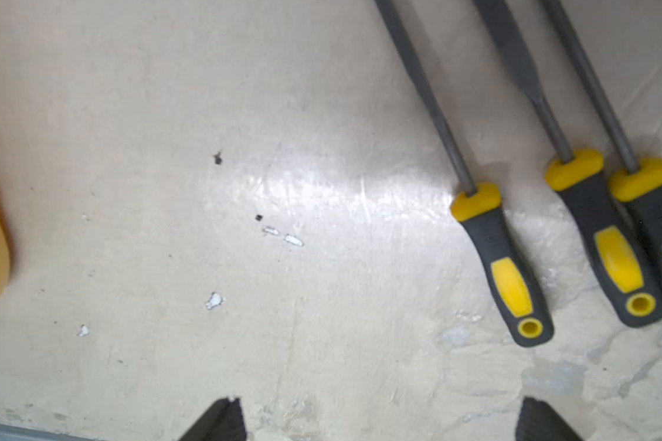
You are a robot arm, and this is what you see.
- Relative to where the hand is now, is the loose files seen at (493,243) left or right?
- That's right.
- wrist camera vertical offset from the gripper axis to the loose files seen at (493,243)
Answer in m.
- Approximately 0.017 meters up.
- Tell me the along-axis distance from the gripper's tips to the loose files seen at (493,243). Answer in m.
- Something like 0.050 meters.
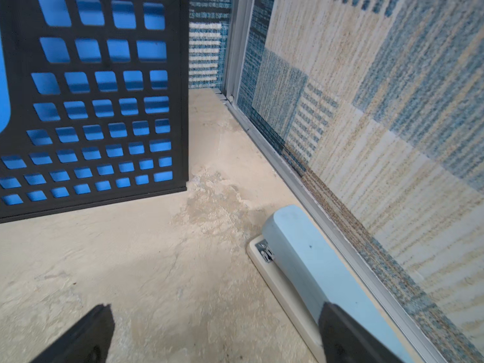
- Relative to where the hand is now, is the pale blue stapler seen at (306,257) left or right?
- That's right.
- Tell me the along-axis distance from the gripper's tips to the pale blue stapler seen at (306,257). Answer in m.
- Something like 0.079 meters.
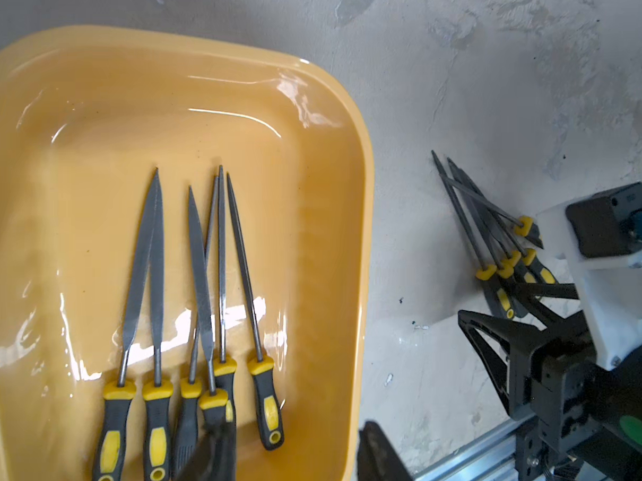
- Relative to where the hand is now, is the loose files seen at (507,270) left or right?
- That's right.
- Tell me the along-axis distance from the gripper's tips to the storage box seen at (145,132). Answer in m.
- Something like 0.132 meters.
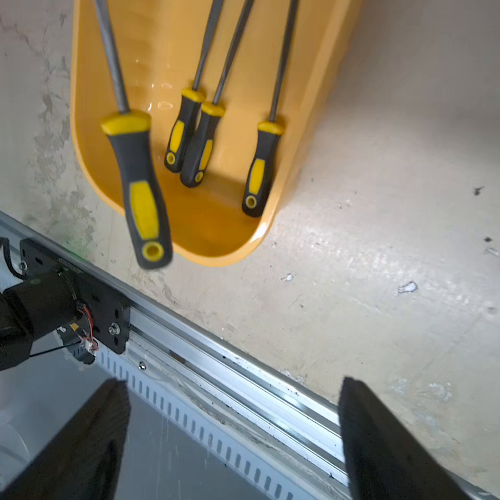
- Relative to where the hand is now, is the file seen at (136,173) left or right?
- That's left.
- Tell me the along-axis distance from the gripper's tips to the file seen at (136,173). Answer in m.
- Something like 0.052 meters.
